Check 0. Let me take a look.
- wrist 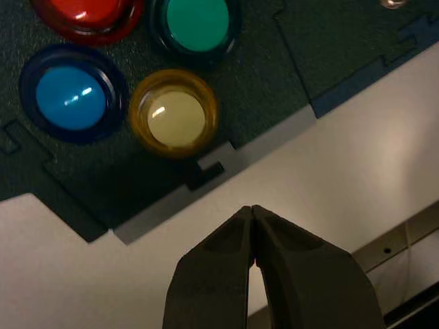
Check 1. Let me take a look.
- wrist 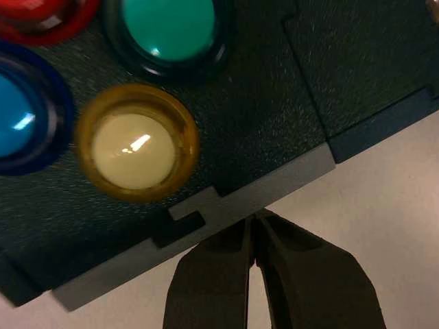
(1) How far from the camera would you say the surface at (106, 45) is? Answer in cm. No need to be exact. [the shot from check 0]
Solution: around 10 centimetres
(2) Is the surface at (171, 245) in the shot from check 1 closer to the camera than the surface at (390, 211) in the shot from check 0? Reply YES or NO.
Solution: YES
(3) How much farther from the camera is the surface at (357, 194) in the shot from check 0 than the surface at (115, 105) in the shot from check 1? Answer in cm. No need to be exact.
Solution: 18 centimetres
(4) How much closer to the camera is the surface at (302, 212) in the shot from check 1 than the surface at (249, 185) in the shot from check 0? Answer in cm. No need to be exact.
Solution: 3 centimetres
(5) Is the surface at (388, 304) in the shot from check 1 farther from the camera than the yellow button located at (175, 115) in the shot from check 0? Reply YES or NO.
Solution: YES
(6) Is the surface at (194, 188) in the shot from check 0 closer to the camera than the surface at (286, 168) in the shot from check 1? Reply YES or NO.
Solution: NO
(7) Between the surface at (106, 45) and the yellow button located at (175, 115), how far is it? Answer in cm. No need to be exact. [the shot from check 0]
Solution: around 3 centimetres
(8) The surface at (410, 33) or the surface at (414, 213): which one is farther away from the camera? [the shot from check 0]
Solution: the surface at (414, 213)
